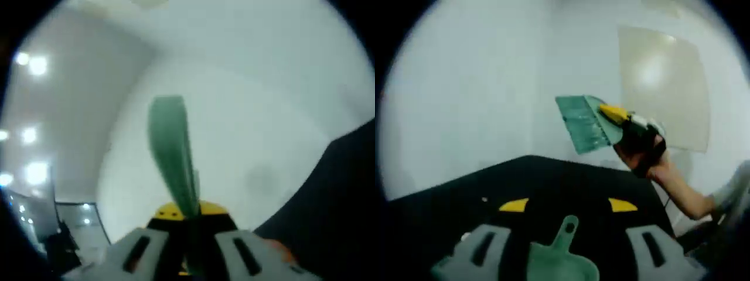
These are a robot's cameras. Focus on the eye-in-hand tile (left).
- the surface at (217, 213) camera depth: 83 millimetres.
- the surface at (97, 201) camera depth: 1683 millimetres.
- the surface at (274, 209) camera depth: 401 millimetres.
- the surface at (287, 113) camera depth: 432 millimetres.
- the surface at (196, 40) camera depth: 489 millimetres.
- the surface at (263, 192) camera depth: 448 millimetres.
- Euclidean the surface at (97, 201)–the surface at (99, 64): 2354 millimetres.
